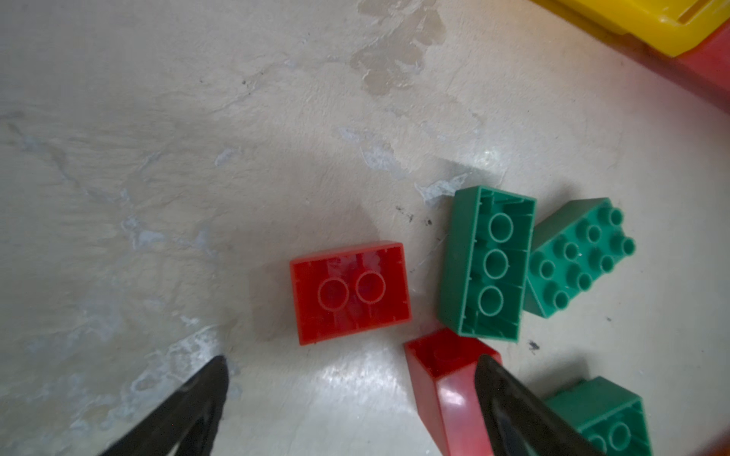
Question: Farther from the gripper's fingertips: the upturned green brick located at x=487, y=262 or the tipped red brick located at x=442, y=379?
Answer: the upturned green brick

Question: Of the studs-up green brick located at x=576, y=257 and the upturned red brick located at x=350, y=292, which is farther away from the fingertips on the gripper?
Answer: the studs-up green brick

